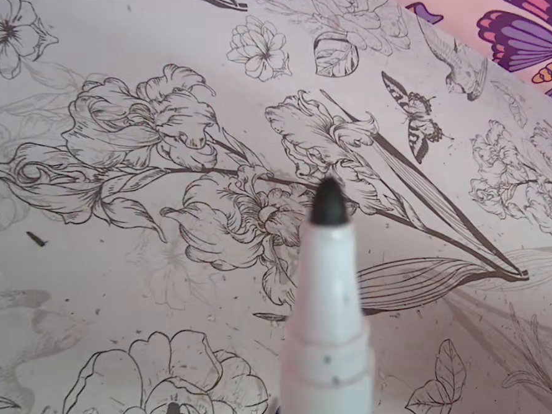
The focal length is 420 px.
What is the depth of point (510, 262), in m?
0.390
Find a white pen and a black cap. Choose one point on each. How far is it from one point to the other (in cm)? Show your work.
White pen: pixel (326, 385), depth ≈ 5.7 cm
Black cap: pixel (329, 201), depth ≈ 5.2 cm
Gap in the image plane ≈ 2.3 cm
Depth gap = 5.7 - 5.2 = 0.5 cm
Total distance = √(gap in the image plane² + depth gap²) = √(2.3² + 0.5²) = 2.4 cm
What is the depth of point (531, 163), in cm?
47.9
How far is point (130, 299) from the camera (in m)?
0.227
